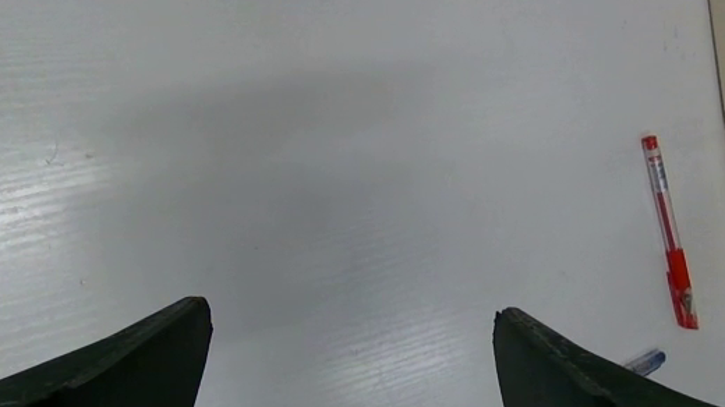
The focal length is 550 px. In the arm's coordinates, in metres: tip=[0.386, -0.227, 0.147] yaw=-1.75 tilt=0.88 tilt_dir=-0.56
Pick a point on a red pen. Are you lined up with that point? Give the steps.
Red pen: pixel (679, 276)
Spot straight below the gripper: (248, 265)
Error right in the image ≈ 0.300 m
Error up in the image ≈ -0.017 m
Image right, in the arm's axes = (cos(yaw), sin(yaw)) = (cos(-1.75), sin(-1.75)) = (-0.178, -0.984)
Image up, in the arm's axes = (-sin(yaw), cos(yaw)) = (0.984, -0.178)
Move = error right · image right + error up · image up = 0.300 · (-0.178, -0.984) + (-0.017) · (0.984, -0.178) = (-0.070, -0.292) m
New position = tip + move = (0.386, -0.227) + (-0.070, -0.292) = (0.316, -0.519) m
Distance to move = √((-0.070)² + (-0.292)²) = 0.300 m
Lined up (within 0.02 m)? 0.300 ≥ 0.02, so no
